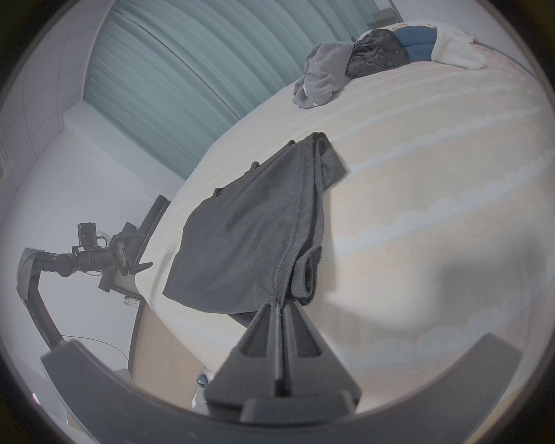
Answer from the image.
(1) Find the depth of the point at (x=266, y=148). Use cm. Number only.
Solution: 30.6
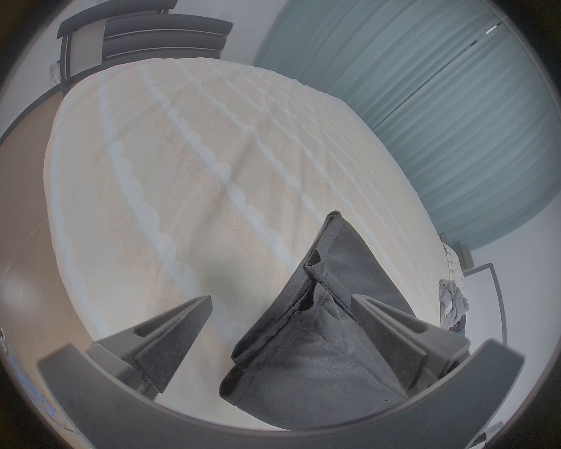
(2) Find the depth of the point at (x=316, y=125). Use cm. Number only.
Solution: 31.1
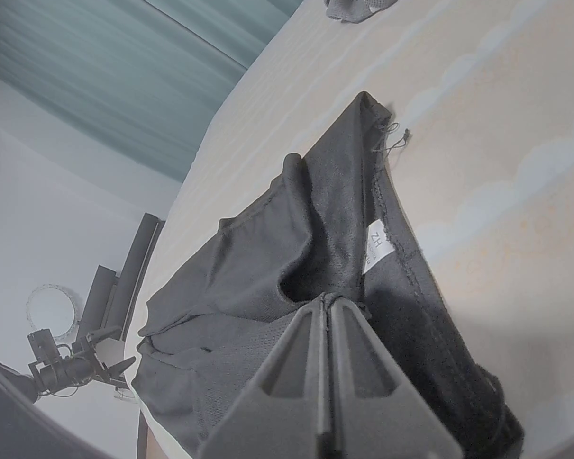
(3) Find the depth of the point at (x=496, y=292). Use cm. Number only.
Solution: 6.4
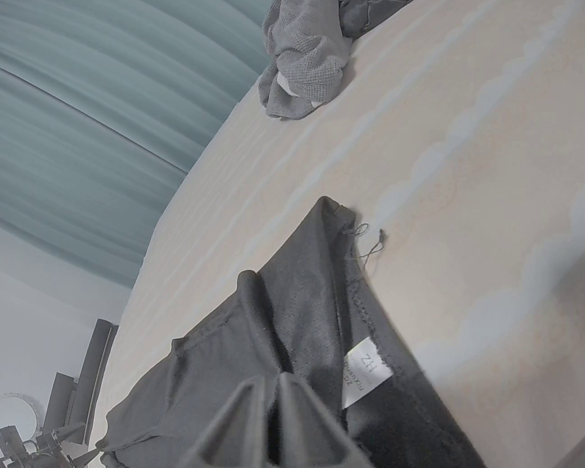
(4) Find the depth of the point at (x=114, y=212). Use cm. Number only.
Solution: 153.0
